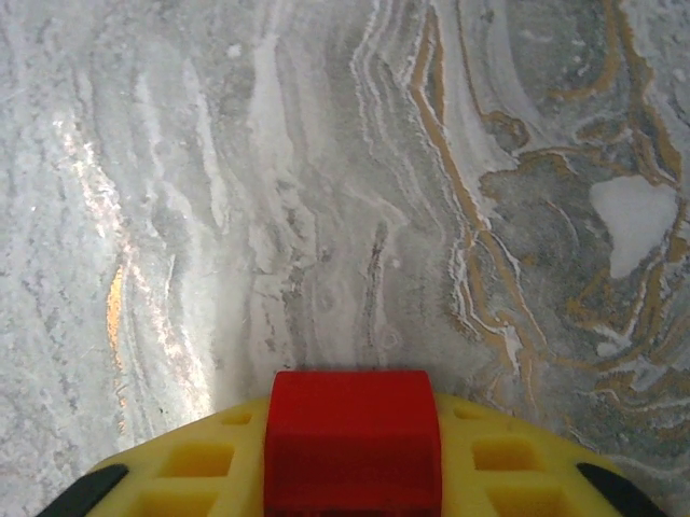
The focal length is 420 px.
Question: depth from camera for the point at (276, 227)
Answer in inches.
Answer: 3.5 inches

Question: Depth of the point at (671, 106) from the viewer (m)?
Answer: 0.086 meters

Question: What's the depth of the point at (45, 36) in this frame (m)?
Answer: 0.080 meters

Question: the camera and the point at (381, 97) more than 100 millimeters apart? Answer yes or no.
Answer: no

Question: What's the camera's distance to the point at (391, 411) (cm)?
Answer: 7.8 centimeters

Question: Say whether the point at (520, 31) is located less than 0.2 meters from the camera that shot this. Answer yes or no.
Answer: yes

